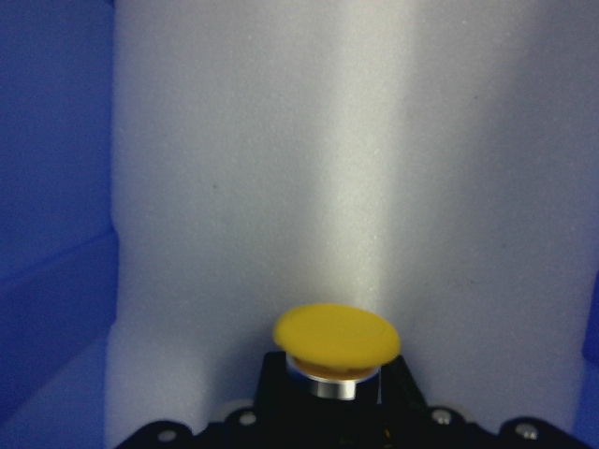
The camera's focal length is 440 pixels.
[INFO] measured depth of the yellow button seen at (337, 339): 0.141 metres
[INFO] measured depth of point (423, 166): 0.152 metres
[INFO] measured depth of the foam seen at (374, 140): 0.150 metres
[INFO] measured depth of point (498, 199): 0.154 metres
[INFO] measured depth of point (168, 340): 0.157 metres
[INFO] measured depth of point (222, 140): 0.148 metres
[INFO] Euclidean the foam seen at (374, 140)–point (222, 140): 0.052 metres
